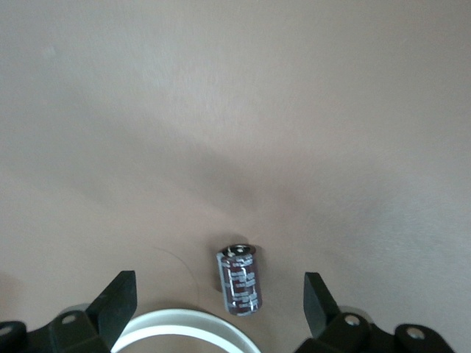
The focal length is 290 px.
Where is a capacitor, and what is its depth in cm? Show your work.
Location: (239, 279)
Opposite edges: (235, 245), (243, 315)
Span in the image = sqrt((243 - 235)^2 + (315 - 245)^2) = 70 px
Physical span ≈ 5.1 cm
Depth = focal length * physical span / span in the image = 290 * 5.1 / 70 = 21.1 cm
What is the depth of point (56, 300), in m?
0.253
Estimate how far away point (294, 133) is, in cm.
21.6
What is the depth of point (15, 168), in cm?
23.7
